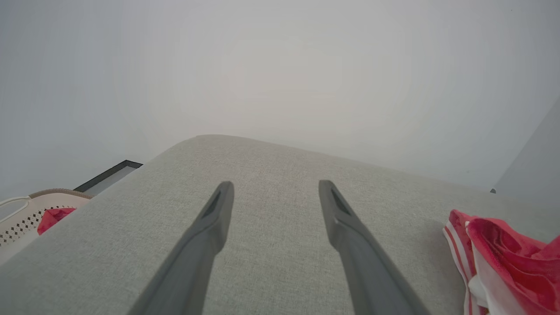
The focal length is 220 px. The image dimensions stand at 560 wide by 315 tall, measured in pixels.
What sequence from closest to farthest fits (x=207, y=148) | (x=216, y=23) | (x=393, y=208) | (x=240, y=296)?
(x=240, y=296) < (x=393, y=208) < (x=207, y=148) < (x=216, y=23)

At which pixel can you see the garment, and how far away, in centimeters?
(503, 258), 18.3 centimeters

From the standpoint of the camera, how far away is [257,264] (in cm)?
22.2

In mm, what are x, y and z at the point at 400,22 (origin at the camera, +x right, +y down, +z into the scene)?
(299, -322, 513)

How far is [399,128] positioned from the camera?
0.63m

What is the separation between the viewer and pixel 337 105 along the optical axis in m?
0.65

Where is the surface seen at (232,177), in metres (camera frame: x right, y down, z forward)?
(-0.076, 0.041, 0.350)

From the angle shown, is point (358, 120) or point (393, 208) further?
point (358, 120)

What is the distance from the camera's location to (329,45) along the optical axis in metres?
0.58

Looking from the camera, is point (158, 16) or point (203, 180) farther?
point (158, 16)

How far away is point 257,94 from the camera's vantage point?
691 millimetres

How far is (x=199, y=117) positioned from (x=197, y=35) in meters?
0.27

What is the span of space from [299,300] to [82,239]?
25.0cm

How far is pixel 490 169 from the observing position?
616 mm

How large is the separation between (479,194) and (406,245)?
27.1cm

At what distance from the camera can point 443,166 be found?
64.9 centimetres

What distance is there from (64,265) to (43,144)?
2.520 ft

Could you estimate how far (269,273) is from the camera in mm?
214
